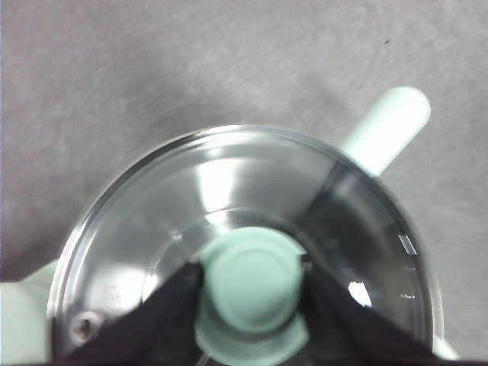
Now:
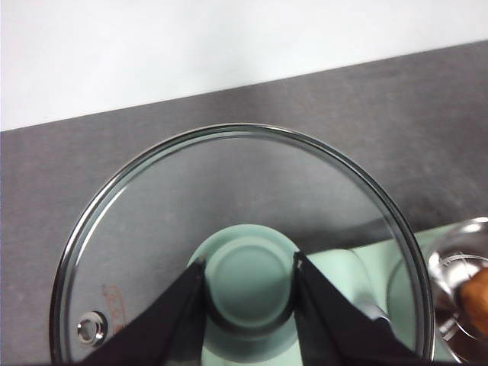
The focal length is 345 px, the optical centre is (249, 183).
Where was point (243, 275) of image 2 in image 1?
moved
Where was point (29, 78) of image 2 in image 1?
out of view
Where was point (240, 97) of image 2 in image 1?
out of view
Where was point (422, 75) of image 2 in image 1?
out of view
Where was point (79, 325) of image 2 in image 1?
moved
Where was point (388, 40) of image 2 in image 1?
out of view
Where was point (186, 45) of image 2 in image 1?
out of view
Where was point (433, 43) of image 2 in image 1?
out of view
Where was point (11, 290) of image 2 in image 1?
out of view
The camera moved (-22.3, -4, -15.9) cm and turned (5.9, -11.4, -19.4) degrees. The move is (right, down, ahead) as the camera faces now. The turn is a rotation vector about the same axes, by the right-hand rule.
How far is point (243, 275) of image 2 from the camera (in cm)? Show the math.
In image 1: it moved, so can't triangulate
Estimated depth: about 10.5 cm
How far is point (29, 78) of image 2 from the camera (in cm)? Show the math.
In image 1: out of view, so can't triangulate
Estimated depth: about 46.7 cm
